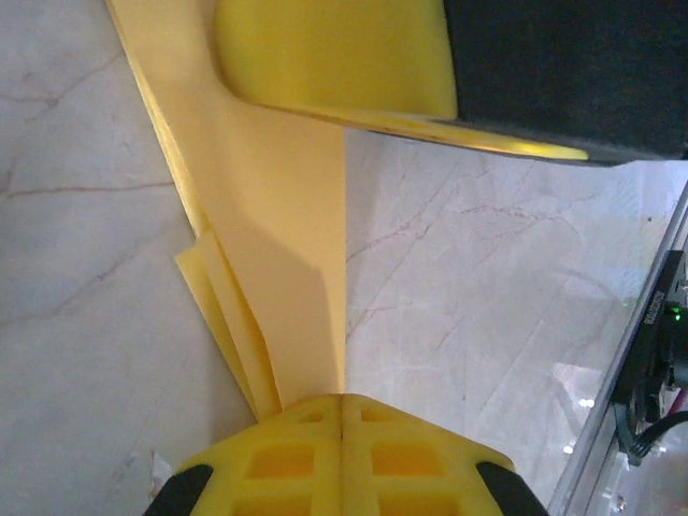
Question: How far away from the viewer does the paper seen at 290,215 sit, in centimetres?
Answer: 8.7 cm.

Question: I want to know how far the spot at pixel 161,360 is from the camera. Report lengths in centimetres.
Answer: 7.1 cm.

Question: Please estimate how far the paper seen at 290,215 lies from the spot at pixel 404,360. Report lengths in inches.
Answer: 2.2 in.

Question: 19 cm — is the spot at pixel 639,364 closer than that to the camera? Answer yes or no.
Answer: No.

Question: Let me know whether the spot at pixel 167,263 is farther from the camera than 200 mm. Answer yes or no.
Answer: No.

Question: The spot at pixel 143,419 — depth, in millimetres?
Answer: 70 mm.

